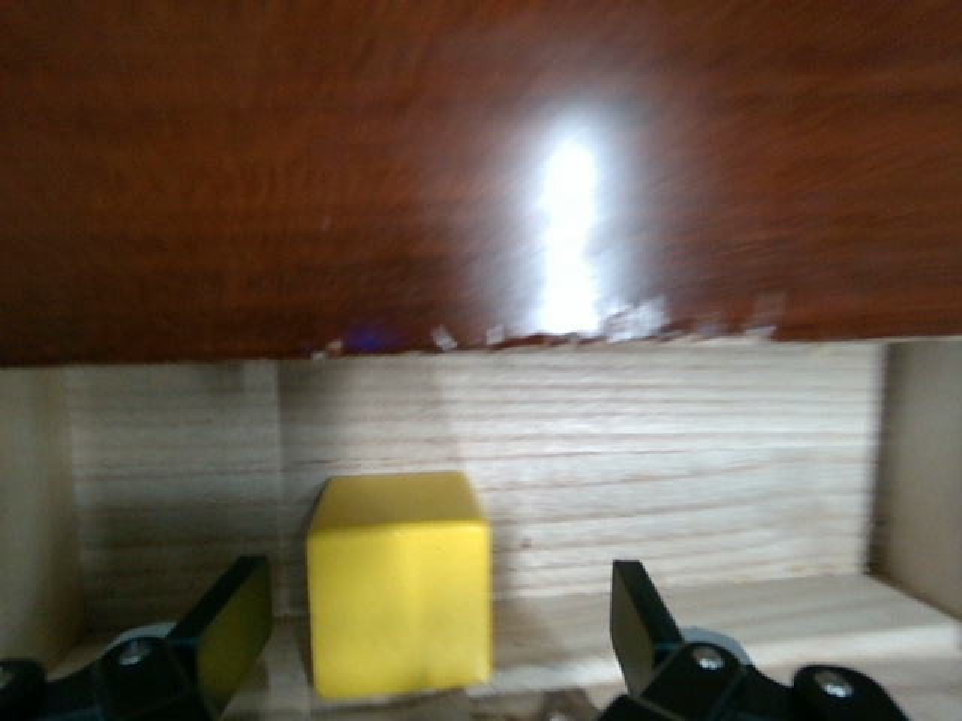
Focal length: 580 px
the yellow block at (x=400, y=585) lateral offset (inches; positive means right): -0.5
